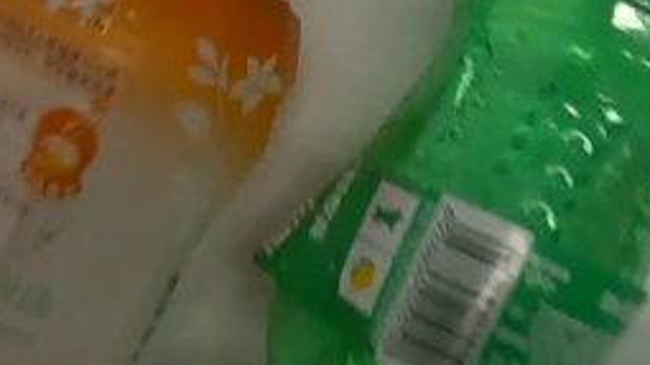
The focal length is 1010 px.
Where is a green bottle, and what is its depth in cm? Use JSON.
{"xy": [462, 274], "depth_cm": 16.4}
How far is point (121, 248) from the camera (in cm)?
18.9
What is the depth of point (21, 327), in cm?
18.4
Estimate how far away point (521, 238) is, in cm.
16.5
